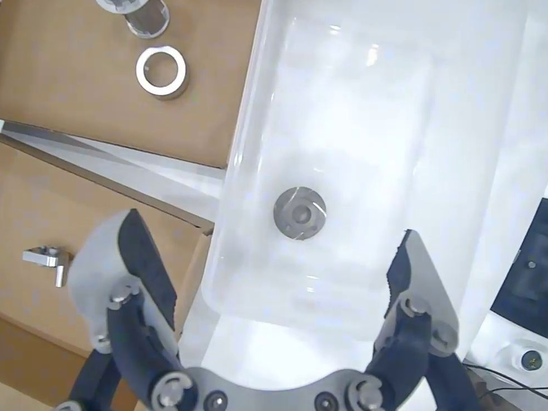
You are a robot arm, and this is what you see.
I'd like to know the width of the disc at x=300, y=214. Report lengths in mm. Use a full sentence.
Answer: In reality, the disc at x=300, y=214 is 53 mm wide.
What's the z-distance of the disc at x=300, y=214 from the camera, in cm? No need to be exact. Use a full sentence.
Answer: The disc at x=300, y=214 is at a depth of 27 cm.
